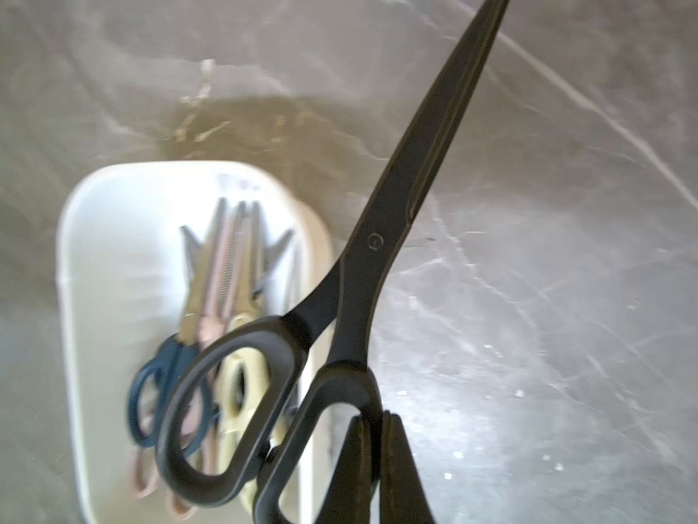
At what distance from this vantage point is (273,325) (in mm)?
95

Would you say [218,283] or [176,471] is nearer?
[176,471]

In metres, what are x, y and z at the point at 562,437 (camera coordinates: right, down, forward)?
(0.143, 0.109, 0.187)

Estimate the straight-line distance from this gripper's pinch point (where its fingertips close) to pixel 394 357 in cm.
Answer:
12.0

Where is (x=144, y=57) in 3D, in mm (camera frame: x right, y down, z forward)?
(-161, -150, 243)

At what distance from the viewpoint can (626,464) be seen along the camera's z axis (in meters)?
0.179

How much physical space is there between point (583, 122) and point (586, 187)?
0.035 metres

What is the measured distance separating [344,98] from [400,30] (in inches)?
2.11

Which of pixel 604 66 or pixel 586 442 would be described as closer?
pixel 604 66

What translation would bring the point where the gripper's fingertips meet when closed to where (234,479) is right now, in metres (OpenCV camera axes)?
(-0.044, 0.017, 0.005)

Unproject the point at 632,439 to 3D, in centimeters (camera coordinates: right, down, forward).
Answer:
(18.2, 10.6, 17.7)

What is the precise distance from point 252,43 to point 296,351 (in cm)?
22.1

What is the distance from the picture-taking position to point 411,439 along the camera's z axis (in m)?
0.212

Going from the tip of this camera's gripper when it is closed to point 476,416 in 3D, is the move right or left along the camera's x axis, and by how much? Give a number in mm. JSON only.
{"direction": "right", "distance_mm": 83}

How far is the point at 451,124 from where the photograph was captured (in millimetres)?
83

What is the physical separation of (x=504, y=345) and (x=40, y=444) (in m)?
0.445

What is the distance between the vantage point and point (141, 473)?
0.763 feet

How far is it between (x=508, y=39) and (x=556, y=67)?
33mm

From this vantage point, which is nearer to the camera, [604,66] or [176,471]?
[176,471]

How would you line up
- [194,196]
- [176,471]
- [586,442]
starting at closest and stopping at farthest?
[176,471] → [586,442] → [194,196]

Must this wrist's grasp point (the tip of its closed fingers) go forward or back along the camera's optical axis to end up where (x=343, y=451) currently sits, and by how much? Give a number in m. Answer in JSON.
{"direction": "back", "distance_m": 0.018}

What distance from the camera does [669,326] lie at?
16.7cm

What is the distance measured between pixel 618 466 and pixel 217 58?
0.385 metres

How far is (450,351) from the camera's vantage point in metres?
0.201

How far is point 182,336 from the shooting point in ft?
0.740

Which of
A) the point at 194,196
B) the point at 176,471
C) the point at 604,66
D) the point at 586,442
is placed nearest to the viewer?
the point at 176,471

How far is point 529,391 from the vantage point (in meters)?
0.190
